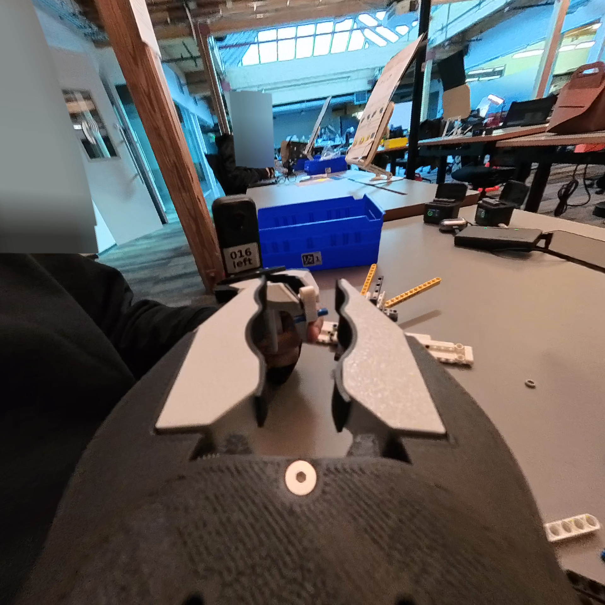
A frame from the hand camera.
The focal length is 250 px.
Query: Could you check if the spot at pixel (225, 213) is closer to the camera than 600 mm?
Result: Yes.
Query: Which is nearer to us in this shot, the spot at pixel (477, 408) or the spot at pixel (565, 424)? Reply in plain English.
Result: The spot at pixel (477, 408).
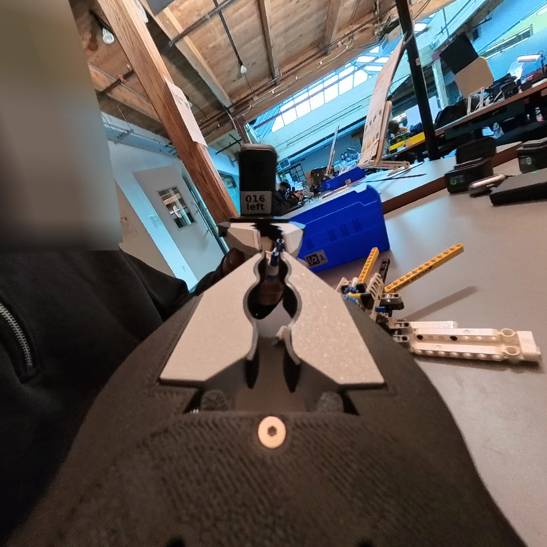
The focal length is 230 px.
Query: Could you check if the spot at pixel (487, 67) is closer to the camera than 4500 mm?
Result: Yes.
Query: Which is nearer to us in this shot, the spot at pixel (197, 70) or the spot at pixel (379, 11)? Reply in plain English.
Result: The spot at pixel (197, 70).
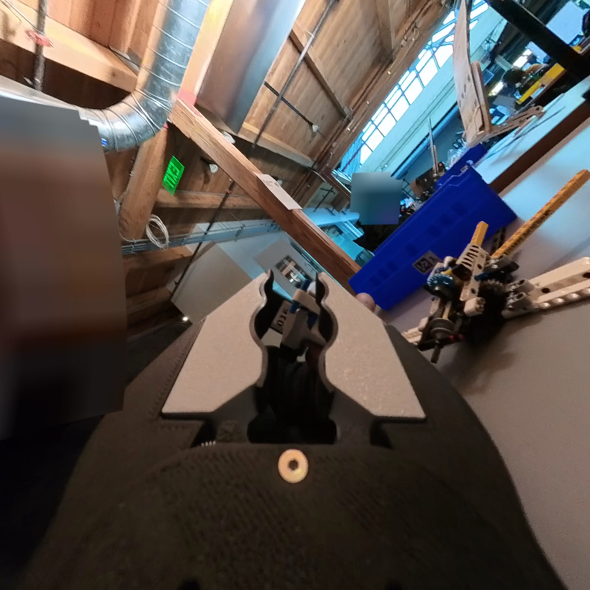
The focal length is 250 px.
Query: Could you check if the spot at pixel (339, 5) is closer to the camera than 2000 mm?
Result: No.
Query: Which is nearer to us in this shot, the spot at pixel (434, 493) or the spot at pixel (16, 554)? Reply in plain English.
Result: The spot at pixel (434, 493).
